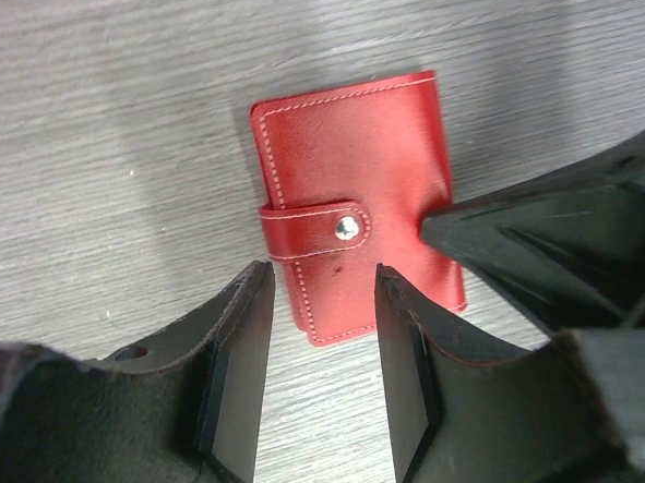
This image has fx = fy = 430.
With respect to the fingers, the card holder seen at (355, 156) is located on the right.
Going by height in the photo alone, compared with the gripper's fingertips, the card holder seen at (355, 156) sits higher.
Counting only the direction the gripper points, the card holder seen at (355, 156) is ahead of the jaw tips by 47 mm.
